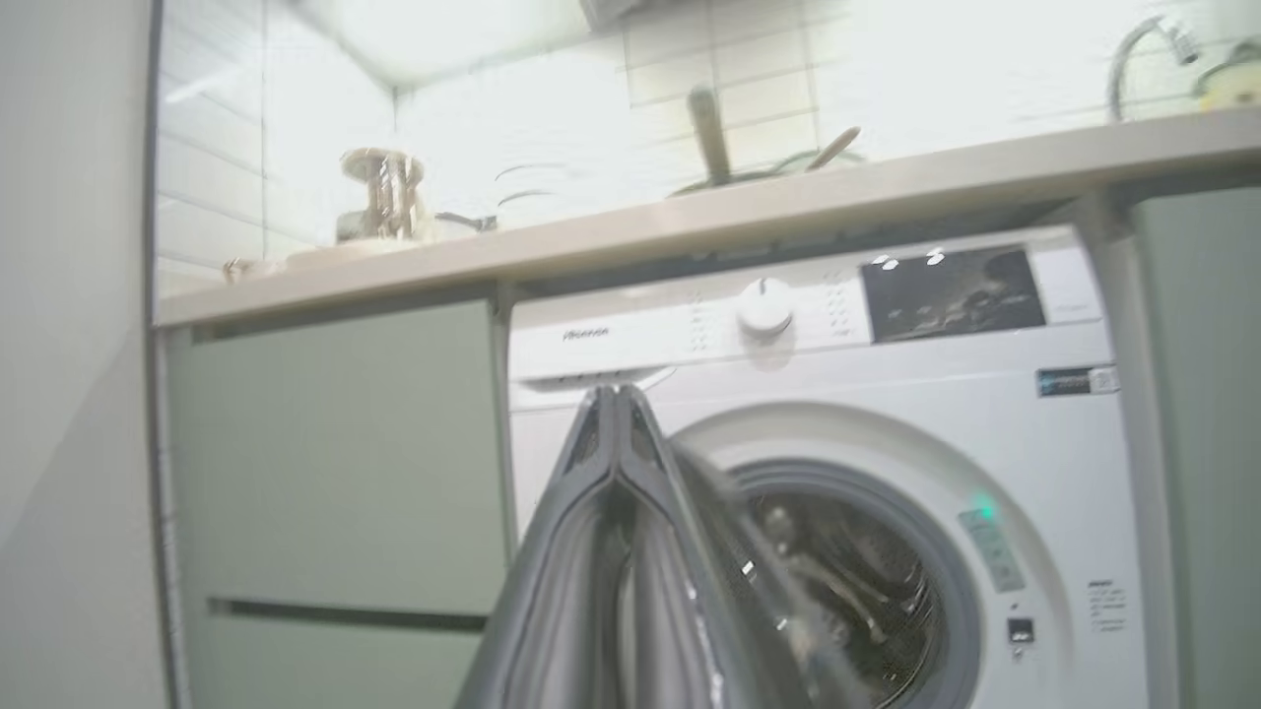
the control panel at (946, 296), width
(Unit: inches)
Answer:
3 in.
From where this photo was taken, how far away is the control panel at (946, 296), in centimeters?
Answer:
44 cm.
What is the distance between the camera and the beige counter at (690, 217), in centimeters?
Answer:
47 cm.
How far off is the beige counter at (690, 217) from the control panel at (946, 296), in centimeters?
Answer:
24 cm.
